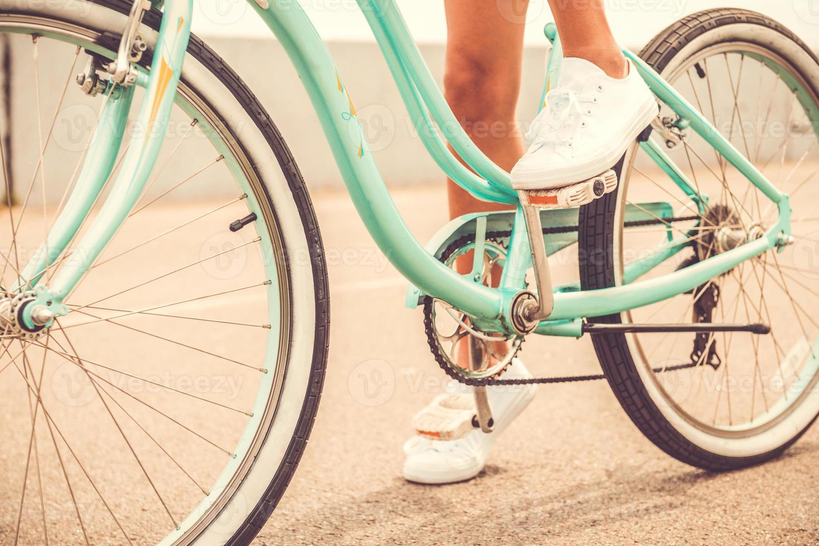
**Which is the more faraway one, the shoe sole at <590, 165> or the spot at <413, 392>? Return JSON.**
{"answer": "spot at <413, 392>"}

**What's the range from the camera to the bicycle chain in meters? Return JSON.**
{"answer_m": 1.89}

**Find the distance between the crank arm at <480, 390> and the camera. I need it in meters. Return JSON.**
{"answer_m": 1.97}

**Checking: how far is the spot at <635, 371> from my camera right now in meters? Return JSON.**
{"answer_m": 1.94}

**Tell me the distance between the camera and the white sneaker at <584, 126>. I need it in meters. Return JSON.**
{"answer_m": 1.75}

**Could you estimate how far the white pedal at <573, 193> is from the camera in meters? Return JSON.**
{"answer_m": 1.74}

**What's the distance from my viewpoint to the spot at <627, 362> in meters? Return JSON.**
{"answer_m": 1.93}

